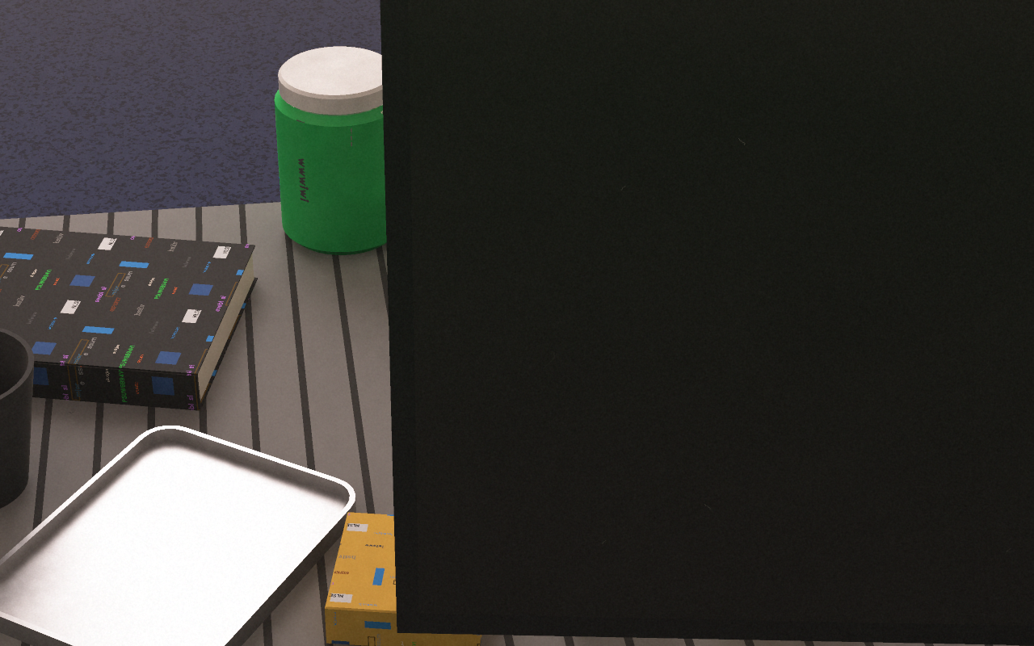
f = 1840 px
[INFO] closer: the surface at (403,417) or the surface at (346,241): the surface at (403,417)
[INFO] the jar at (332,149) camera depth: 1.21 meters
[INFO] point-to-point distance the surface at (262,517)–the jar at (332,149): 0.29 meters
[INFO] the surface at (332,531) to the surface at (339,172) dist: 0.30 meters
